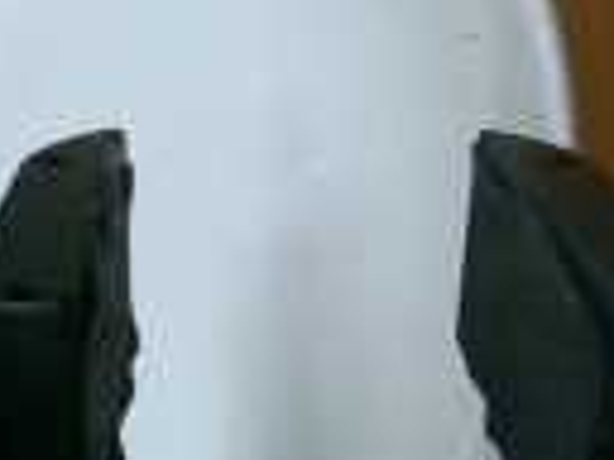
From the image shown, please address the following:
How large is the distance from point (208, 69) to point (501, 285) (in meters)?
0.10

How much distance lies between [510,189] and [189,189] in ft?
0.32

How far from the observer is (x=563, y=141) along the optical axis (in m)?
0.13

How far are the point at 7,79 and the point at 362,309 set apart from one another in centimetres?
11.2

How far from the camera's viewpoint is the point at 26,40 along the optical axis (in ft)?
0.75

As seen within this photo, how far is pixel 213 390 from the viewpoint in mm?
170

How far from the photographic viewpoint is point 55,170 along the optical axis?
0.10 m

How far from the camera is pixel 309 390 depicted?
159 mm

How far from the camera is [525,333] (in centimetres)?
9.6

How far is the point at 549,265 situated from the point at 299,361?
0.253 feet

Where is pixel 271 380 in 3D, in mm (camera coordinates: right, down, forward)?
(-6, 24, 164)

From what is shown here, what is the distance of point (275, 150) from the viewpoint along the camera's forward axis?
0.583 ft

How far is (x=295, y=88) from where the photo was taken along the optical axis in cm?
17.9

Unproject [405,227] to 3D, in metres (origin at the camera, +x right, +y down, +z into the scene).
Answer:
(0.014, 0.000, 0.158)

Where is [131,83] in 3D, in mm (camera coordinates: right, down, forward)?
(-35, -29, 205)

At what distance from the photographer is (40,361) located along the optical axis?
0.08m

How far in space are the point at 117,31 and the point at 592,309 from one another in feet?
0.49

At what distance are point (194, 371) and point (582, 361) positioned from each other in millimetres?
100
